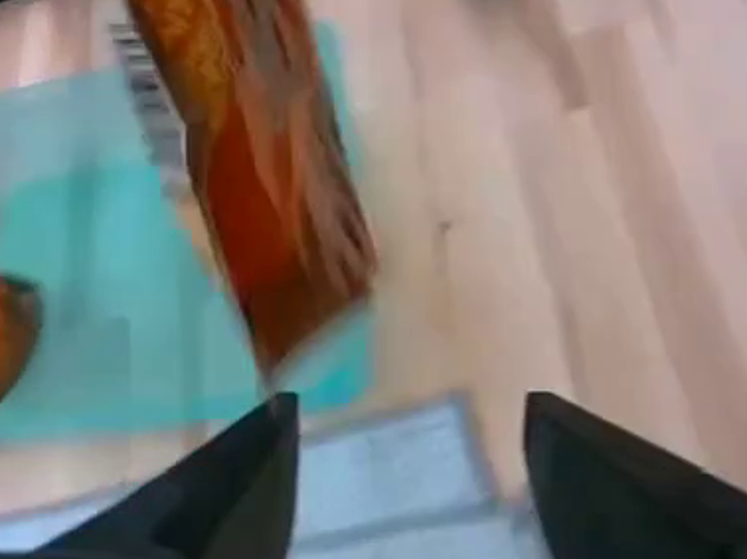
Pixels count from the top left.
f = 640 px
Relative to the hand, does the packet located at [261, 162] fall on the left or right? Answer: Left for the packet located at [261, 162].
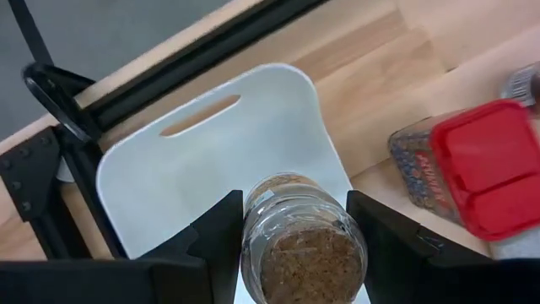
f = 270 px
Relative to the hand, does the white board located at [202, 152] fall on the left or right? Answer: Left for the white board located at [202, 152].
